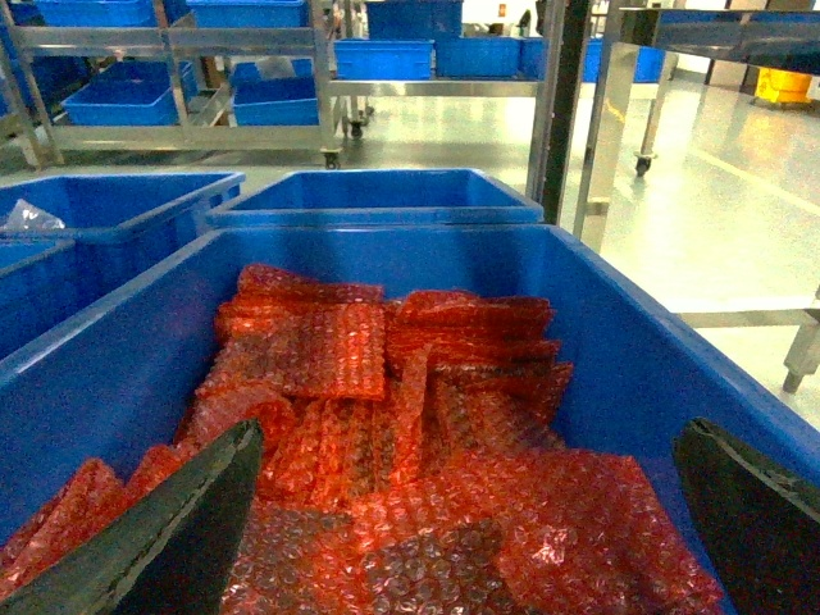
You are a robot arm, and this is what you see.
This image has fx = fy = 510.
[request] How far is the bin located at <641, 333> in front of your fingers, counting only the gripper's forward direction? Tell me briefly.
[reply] About 0.186 metres along the axis.
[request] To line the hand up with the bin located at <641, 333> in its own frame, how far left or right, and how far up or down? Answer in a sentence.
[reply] It's 0.121 metres to the right and 0.091 metres down.
